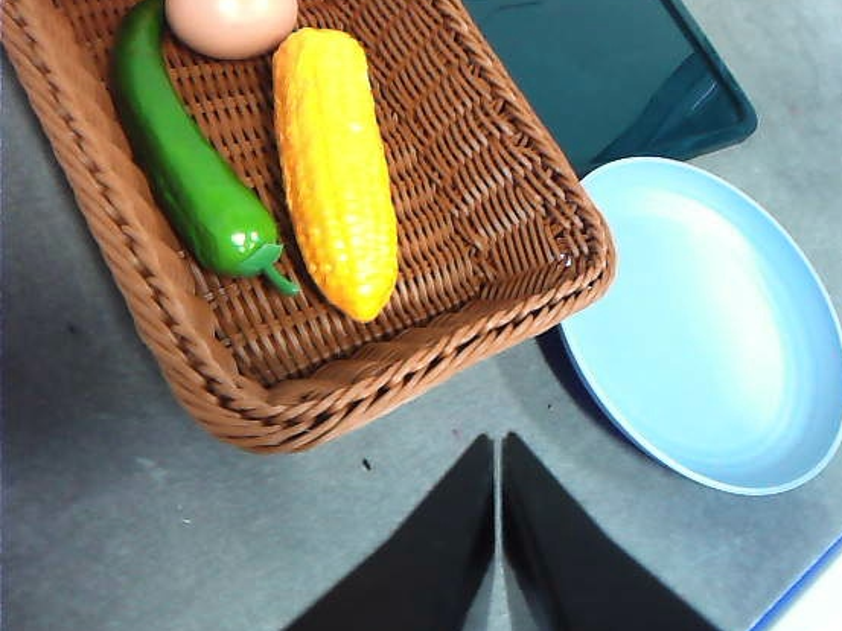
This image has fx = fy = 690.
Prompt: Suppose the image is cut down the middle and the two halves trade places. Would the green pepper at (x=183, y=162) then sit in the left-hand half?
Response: no

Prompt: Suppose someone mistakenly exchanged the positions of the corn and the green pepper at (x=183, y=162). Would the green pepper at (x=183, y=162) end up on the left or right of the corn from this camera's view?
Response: right

